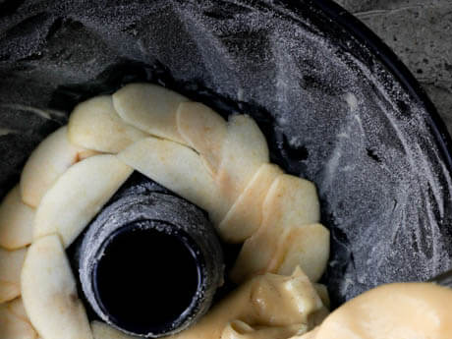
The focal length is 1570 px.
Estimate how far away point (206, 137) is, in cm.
67.7
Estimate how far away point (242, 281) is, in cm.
67.4
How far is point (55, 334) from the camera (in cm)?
67.5
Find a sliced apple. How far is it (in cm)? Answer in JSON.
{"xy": [56, 301], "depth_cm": 67.6}
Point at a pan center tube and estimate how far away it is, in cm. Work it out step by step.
Position in the image: (150, 263)
Edges: (146, 338), (152, 188)
Apparent size = √((152 - 146)² + (338 - 188)²) = 150 px
Real size ≈ 6.3 cm
Distance = focal length × real size / apparent size = 1570 × 6.3 / 150 = 65.9 cm
